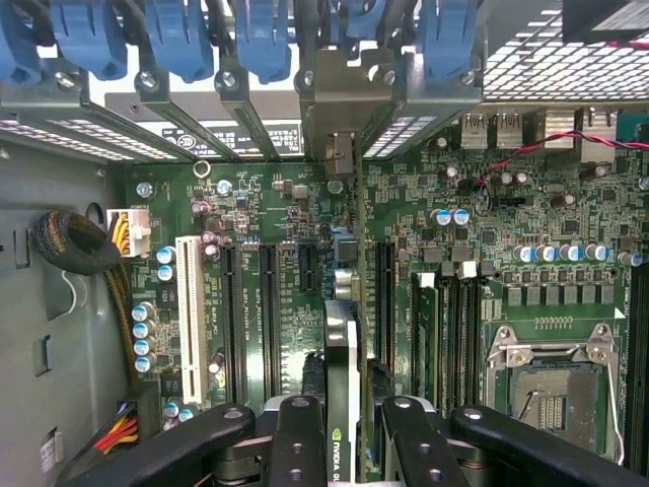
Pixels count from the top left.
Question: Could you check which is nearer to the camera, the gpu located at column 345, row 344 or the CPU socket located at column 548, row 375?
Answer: gpu

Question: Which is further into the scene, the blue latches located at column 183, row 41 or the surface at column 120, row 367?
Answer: surface at column 120, row 367

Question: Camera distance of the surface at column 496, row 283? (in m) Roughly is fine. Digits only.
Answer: 0.22

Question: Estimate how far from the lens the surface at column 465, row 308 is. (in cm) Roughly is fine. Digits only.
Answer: 22

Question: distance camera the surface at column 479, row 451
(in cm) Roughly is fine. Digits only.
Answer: 9

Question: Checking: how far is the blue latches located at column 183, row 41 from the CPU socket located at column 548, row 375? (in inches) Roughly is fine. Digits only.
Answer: 9

